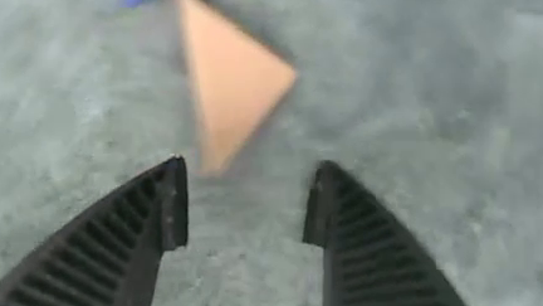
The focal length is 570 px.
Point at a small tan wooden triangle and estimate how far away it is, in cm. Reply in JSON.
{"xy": [238, 78], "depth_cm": 14.2}
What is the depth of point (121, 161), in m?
0.150
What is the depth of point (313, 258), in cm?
16.8
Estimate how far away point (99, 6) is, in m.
0.136
